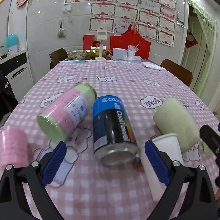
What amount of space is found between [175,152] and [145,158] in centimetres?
4.6

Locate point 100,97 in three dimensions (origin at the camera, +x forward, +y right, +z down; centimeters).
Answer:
(19.7, -1.7, -2.3)

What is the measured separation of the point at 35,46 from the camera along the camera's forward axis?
0.867 m

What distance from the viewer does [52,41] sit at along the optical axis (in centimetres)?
89.0

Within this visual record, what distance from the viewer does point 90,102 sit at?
8.52 inches

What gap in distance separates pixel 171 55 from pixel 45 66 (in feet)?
5.551

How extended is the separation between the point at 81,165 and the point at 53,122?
3.26 inches

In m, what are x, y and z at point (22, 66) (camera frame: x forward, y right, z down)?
(0.867, -1.067, -0.556)

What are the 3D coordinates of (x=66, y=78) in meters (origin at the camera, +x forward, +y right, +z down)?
(0.397, -0.180, -0.134)

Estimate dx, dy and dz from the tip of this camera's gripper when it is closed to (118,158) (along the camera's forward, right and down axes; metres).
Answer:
(0.003, 0.019, 0.027)

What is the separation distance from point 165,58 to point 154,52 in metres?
0.193

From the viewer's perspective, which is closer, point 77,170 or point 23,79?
point 77,170

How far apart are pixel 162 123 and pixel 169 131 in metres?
0.022

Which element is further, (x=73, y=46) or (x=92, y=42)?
(x=73, y=46)

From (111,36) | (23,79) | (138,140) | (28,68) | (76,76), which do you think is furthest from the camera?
(28,68)

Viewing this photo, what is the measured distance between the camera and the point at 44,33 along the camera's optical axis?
0.794 meters

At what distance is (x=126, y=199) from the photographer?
0.364ft

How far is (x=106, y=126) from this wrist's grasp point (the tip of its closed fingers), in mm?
20

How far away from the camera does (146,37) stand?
981mm

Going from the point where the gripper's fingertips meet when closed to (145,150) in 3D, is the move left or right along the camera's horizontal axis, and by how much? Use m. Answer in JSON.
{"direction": "right", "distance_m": 0.048}

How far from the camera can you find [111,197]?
0.112 m

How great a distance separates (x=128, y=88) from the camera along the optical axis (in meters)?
0.374

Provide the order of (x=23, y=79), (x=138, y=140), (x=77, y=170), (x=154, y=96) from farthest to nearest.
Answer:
(x=23, y=79) → (x=154, y=96) → (x=138, y=140) → (x=77, y=170)

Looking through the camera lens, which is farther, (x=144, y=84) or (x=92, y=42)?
(x=92, y=42)

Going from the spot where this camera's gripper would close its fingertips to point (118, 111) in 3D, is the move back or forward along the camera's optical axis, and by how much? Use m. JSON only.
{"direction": "forward", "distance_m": 0.034}

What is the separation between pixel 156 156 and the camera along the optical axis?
83 mm

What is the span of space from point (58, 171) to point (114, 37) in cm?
106.3
